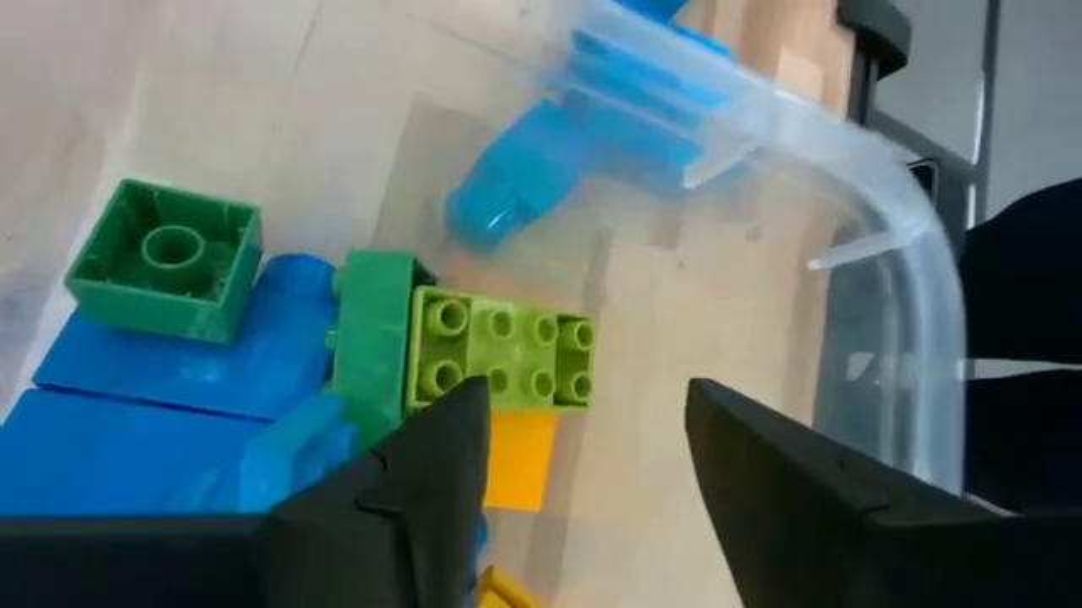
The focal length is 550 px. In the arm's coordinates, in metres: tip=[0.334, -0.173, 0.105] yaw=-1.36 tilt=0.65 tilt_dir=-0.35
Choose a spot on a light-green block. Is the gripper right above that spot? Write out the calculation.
Light-green block: pixel (499, 352)
Spot straight below the gripper: (507, 408)
Error right in the picture ≈ -0.003 m
Error up in the picture ≈ 0.017 m
Picture right, in the arm's axes = (cos(yaw), sin(yaw)) = (cos(-1.36), sin(-1.36)) = (0.209, -0.978)
Picture up, in the arm's axes = (-sin(yaw), cos(yaw)) = (0.978, 0.209)
Move = error right · picture right + error up · picture up = -0.003 · (0.209, -0.978) + 0.017 · (0.978, 0.209) = (0.016, 0.006) m
Goal = tip + move = (0.334, -0.173) + (0.016, 0.006) = (0.350, -0.167) m
Length of the move = √(0.016² + 0.006²) = 0.017 m
Lined up (within 0.02 m)? 0.017 < 0.02, so yes
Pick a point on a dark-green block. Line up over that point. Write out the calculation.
Dark-green block: pixel (166, 255)
Spot straight below the gripper: (507, 408)
Error right in the picture ≈ -0.090 m
Error up in the picture ≈ 0.038 m
Picture right, in the arm's axes = (cos(yaw), sin(yaw)) = (cos(-1.36), sin(-1.36)) = (0.209, -0.978)
Picture up, in the arm's axes = (-sin(yaw), cos(yaw)) = (0.978, 0.209)
Move = error right · picture right + error up · picture up = -0.090 · (0.209, -0.978) + 0.038 · (0.978, 0.209) = (0.018, 0.096) m
Goal = tip + move = (0.334, -0.173) + (0.018, 0.096) = (0.352, -0.077) m
Length of the move = √(0.018² + 0.096²) = 0.098 m
Lined up before moving (within 0.02 m)? 0.098 ≥ 0.02, so no
